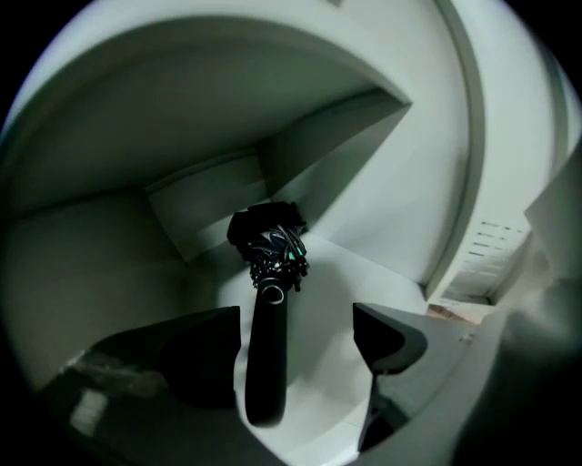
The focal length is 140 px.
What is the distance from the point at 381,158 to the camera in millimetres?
121

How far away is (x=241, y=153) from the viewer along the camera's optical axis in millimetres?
298

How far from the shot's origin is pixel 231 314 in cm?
9.2

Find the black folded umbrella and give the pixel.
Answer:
(265, 309)

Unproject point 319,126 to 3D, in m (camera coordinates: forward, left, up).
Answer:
(0.157, -0.036, 0.147)

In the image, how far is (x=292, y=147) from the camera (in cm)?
21.7

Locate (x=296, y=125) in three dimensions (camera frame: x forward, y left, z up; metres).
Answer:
(0.185, -0.005, 0.175)

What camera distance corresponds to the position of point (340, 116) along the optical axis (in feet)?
0.422

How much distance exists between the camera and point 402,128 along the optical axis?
0.088 metres

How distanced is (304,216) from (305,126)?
16.7cm

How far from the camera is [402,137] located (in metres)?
0.093

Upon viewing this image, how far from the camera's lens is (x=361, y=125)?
0.116 m
